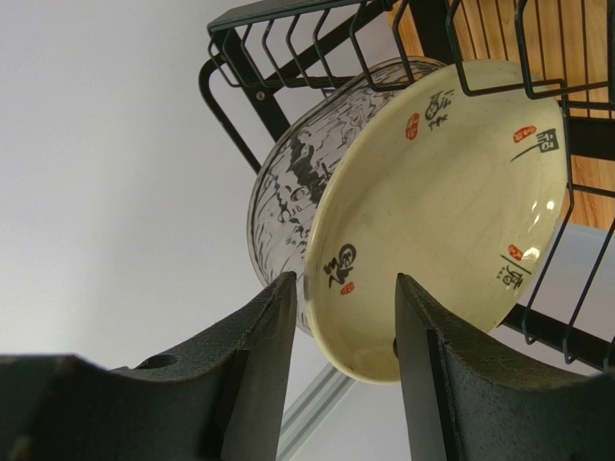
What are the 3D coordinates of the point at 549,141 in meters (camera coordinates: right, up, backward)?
(0.117, 0.043, -0.190)

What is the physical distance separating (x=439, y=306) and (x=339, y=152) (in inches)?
3.03

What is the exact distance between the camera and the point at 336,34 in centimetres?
31.7

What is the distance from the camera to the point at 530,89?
159 mm

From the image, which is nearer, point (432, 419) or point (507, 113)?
point (432, 419)

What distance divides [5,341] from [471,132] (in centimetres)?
38.6

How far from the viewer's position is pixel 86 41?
0.33m

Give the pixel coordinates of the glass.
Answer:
(284, 182)

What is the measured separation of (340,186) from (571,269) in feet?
1.57

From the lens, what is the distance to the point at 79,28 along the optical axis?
330mm

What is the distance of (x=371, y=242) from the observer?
0.586 ft

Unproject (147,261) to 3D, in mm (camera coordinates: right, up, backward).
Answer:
(-147, -29, -399)

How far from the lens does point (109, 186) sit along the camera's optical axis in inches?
14.50

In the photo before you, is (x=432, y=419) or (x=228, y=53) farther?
(x=228, y=53)

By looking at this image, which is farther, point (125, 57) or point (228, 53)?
point (125, 57)

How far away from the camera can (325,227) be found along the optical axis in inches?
5.86

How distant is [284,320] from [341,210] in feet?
0.19

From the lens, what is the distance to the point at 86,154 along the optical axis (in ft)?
1.16

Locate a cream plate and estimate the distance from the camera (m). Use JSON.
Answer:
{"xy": [452, 182], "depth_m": 0.191}
